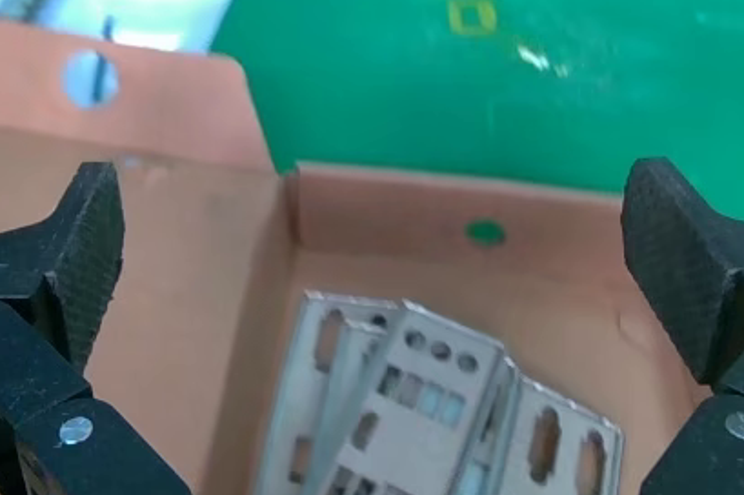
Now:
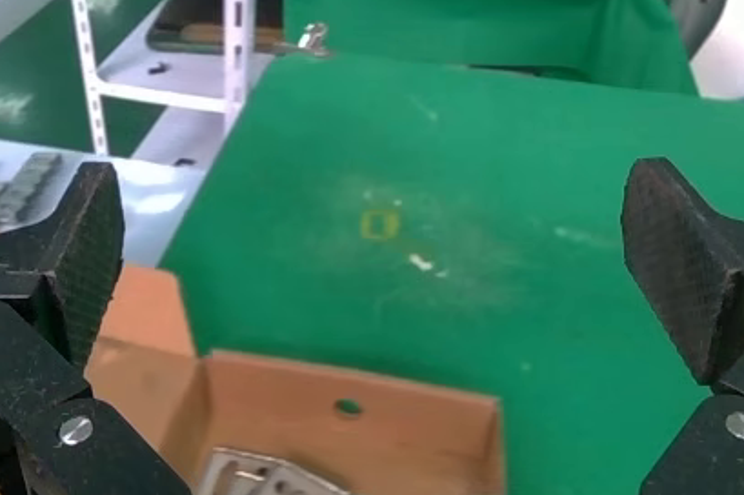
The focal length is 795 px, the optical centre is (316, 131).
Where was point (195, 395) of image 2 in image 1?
[279, 224]
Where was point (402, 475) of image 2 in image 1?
[563, 315]
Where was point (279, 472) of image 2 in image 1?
[405, 320]
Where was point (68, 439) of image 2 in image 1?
on the gripper
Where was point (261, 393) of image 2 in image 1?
[366, 219]
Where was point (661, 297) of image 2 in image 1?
on the gripper
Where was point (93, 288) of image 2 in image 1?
on the gripper
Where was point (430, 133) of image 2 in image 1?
out of view
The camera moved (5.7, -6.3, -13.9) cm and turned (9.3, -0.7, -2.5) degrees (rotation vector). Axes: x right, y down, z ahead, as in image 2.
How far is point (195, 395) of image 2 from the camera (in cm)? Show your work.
Same point in image 1: (279, 224)
Lens distortion: small
Without the rotation = (279, 224) rotated by (-9.3, 0.7, 2.5) degrees = (281, 357)
Parallax in x = 281 − 195 = 86 px
Pixels from centre = 281 − 316 = -35 px
Depth = (focal length × move right − pixels from centre × move ahead) ÷ parallax = (795 × 5.7 − (-35) × (-13.9)) ÷ 86 = (4531.5 − 486.5) ÷ 86 = 4045 ÷ 86 = 47.0 cm
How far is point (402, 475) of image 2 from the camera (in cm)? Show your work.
Same point in image 1: (563, 315)
Lens distortion: small
Without the rotation = (563, 315) rotated by (-9.3, 0.7, 2.5) degrees = (576, 470)
Parallax in x = 576 − 402 = 174 px
Pixels from centre = 576 − 316 = 260 px
Depth = (focal length × move right − pixels from centre × move ahead) ÷ parallax = (795 × 5.7 − 260 × (-13.9)) ÷ 174 = (4531.5 − (-3614)) ÷ 174 = 8145.5 ÷ 174 = 46.8 cm
